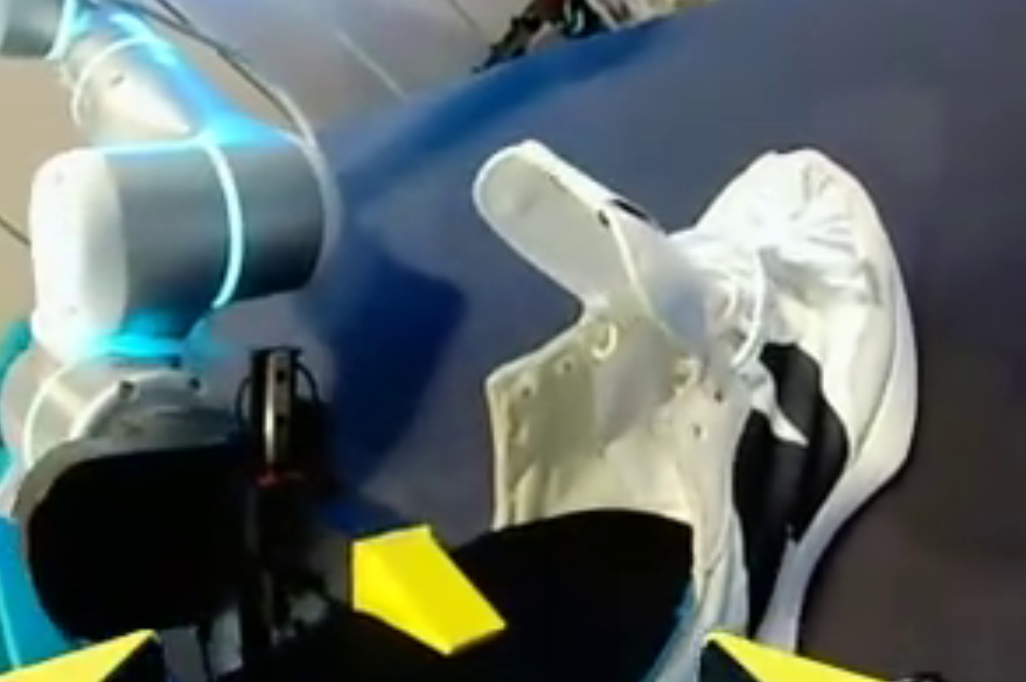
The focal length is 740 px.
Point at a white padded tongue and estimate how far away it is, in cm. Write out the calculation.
Position in the image: (562, 218)
Endpoints: (488, 165), (704, 327)
Span in the image = sqrt((704 - 488)^2 + (327 - 165)^2) = 270 px
Physical span: about 7.7 cm
Depth = focal length * physical span / span in the image = 740 * 7.7 / 270 = 21.1 cm
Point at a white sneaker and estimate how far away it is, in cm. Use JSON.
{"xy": [726, 393], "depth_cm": 20.0}
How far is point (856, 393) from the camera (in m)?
0.23
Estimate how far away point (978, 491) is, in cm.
21.0
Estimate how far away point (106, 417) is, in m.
0.30
